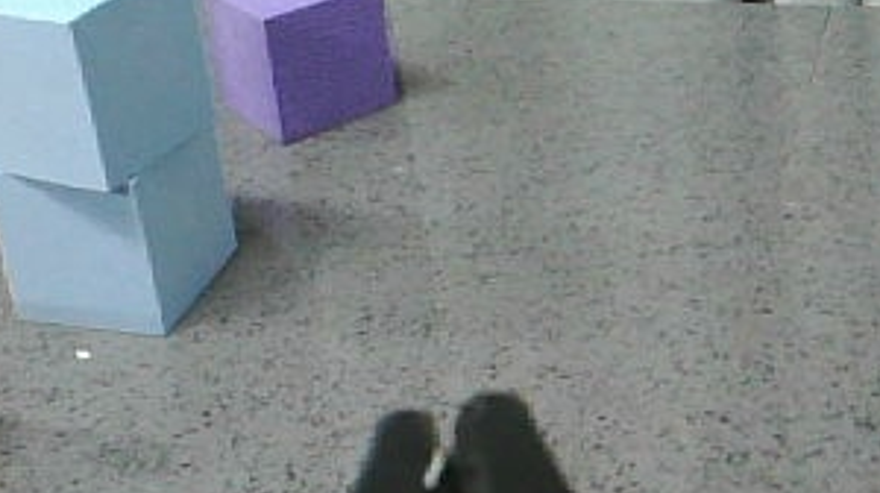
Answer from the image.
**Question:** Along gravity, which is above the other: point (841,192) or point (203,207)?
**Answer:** Point (203,207) is higher.

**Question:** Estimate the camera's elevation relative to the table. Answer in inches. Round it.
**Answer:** The camera is at 11 in.

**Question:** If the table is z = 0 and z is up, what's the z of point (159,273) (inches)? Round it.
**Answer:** It's 1 in up.

